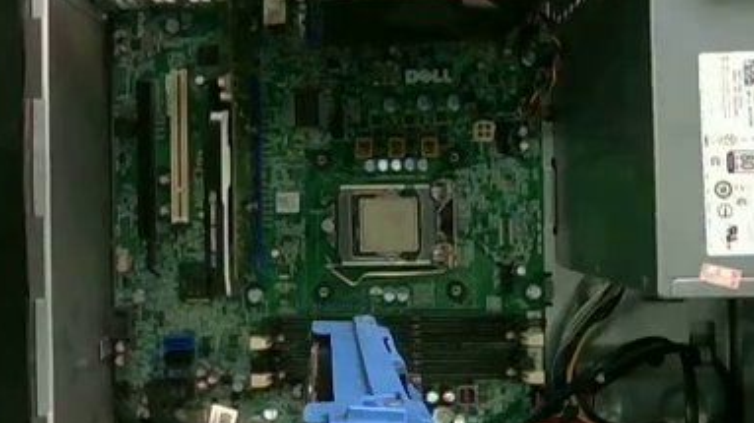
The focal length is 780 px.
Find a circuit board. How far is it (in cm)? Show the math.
Pixel: (306, 176)
Opposite edges: (115, 221), (542, 212)
Span in the image = √((542 − 115)² + (221 − 212)²) = 427 px
Physical span ≈ 24.1 cm
Distance from the camera = focal length × physical span ÷ span in the image = 780 × 24.1 ÷ 427 = 44.0 cm
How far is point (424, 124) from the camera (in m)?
0.440
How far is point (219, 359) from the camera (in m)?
0.440
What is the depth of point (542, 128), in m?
0.442
